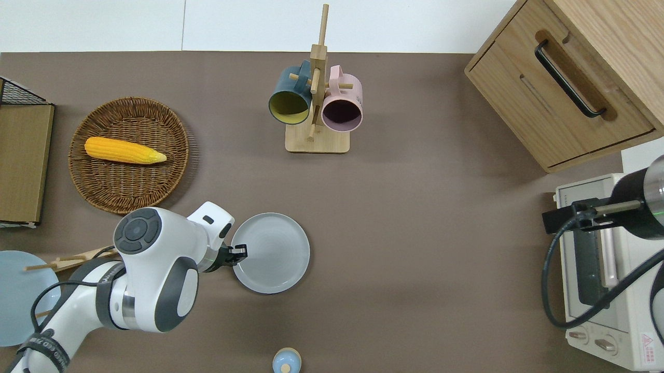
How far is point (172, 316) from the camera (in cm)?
51.0
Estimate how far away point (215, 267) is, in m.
0.685
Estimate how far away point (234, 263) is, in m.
0.819
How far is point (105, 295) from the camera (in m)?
0.503
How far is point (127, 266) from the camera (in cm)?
49.1
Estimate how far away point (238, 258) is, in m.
0.762
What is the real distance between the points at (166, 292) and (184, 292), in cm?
3.2
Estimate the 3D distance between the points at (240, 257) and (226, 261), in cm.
2.9
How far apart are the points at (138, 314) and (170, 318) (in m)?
0.042
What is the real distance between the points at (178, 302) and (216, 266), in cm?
17.2
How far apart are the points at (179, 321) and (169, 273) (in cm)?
8.0
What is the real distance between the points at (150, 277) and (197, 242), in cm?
10.4
